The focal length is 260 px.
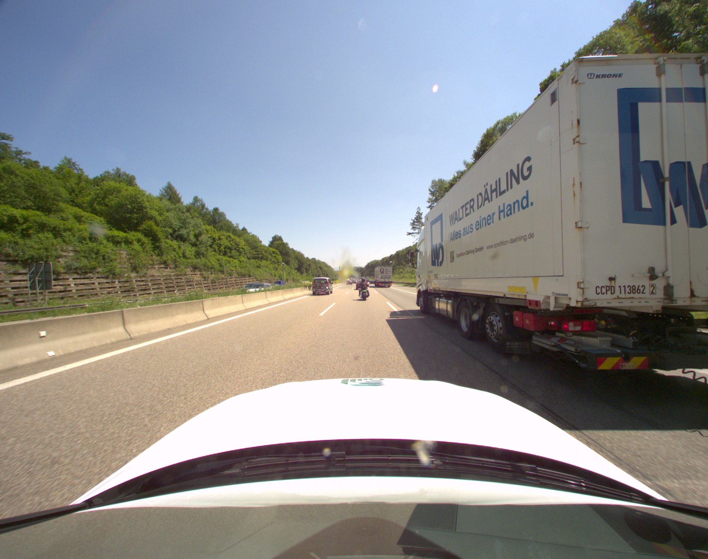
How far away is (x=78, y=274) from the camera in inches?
1088

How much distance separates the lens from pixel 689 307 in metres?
2.56

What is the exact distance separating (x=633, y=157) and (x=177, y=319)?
11.2 meters

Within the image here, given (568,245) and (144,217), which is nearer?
(568,245)

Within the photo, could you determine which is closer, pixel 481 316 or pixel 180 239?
pixel 481 316

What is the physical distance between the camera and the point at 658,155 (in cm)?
253

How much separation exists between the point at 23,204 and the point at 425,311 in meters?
44.4

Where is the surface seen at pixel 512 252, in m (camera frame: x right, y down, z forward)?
(2.56, -0.41, 4.41)

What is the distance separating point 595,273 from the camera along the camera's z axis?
2856mm

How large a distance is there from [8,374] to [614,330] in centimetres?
888

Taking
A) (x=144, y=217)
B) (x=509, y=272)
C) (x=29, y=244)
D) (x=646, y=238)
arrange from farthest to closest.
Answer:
1. (x=144, y=217)
2. (x=29, y=244)
3. (x=509, y=272)
4. (x=646, y=238)

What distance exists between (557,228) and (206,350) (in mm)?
6635

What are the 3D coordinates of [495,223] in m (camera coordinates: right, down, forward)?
(2.55, -1.00, 4.94)

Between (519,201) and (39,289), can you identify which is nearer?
(519,201)

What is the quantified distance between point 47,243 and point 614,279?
3984 cm

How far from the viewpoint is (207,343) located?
638 cm

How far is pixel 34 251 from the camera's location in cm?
2407

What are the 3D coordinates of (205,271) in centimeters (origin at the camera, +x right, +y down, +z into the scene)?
(-2930, -111, 5059)

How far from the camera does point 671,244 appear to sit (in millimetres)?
2523

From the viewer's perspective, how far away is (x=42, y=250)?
967 inches

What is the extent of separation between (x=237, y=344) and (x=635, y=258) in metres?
6.86

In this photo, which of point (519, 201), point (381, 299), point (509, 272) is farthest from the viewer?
point (381, 299)

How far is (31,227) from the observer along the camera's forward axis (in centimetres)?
2449
